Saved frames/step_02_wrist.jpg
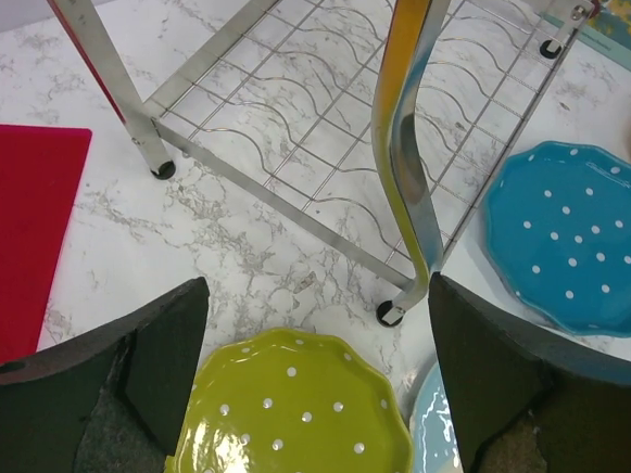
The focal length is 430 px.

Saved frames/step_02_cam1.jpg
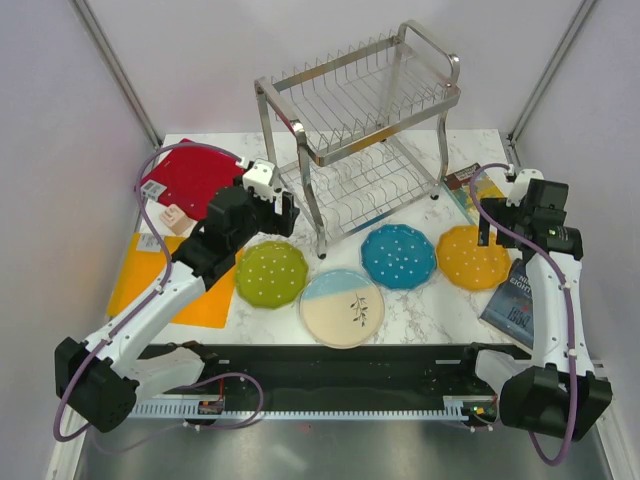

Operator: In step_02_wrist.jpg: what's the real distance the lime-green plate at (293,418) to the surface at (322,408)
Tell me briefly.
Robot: I'd say 24 millimetres.
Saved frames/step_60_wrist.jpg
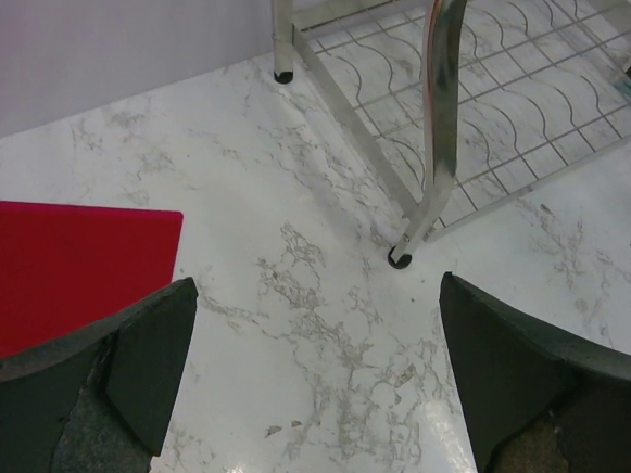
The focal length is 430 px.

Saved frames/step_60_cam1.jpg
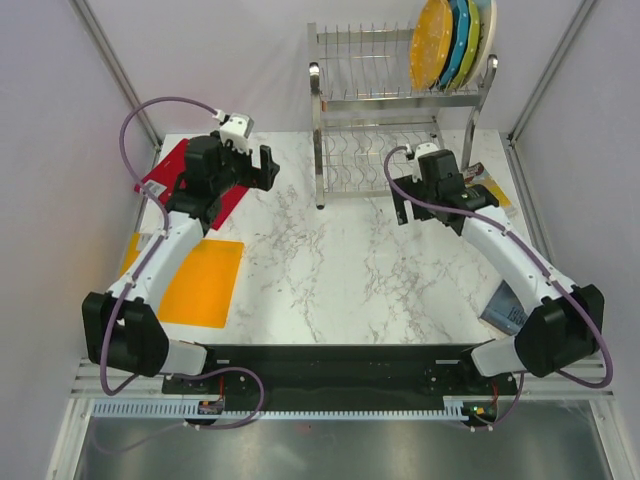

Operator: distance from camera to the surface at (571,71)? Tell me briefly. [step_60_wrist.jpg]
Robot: Looks like 531 millimetres.
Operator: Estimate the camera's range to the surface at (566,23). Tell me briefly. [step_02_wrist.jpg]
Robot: Depth: 470 millimetres.
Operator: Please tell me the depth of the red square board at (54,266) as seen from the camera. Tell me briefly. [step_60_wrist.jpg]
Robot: Maybe 408 millimetres.
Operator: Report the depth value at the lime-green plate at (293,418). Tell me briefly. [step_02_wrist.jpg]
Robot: The camera is 340 millimetres from the lime-green plate at (293,418).
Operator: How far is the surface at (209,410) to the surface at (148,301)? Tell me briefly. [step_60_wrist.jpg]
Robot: Straight line: 287 millimetres.
